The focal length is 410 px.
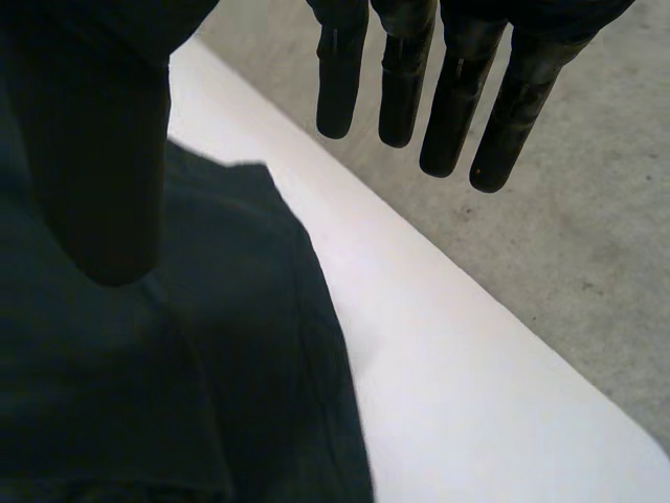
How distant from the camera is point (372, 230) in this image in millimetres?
575

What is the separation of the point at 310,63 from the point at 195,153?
0.361 m

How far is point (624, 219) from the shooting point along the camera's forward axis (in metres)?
0.558

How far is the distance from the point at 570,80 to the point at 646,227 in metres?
0.224

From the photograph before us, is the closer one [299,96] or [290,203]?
[290,203]

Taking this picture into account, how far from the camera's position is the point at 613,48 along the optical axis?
1.718 ft

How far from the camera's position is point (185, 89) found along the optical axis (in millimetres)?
578

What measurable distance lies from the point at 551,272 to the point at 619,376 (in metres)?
0.180

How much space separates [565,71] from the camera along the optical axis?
552mm

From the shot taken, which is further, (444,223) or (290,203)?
(444,223)

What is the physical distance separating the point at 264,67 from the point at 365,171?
10.93 inches

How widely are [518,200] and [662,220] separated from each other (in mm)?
177

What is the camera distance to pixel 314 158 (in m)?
0.671

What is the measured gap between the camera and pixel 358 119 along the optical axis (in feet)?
2.301

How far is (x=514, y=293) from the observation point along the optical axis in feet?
2.116

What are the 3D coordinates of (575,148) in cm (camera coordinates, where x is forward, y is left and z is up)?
(56.6, -33.8, 13.8)

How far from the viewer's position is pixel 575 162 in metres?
0.570

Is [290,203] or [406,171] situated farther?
[406,171]

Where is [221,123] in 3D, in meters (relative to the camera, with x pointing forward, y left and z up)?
(0.557, 0.149, 0.169)

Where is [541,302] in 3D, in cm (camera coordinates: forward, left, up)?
(62.9, -32.2, -8.3)

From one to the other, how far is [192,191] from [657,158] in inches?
22.62
